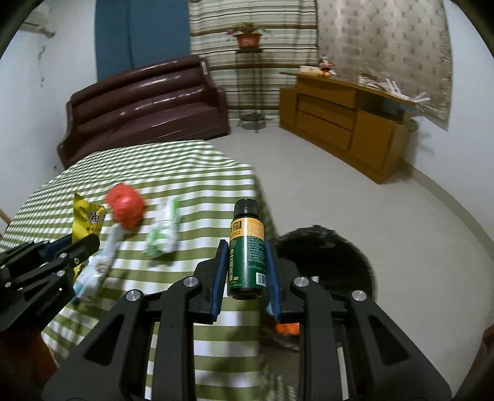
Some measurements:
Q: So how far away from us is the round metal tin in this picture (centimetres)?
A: not found
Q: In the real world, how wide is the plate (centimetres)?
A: no plate visible
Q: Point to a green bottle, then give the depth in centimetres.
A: 247,253, 10.5 cm
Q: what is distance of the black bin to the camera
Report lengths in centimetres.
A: approximately 33.2 cm
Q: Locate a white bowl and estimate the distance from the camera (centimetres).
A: white bowl not found
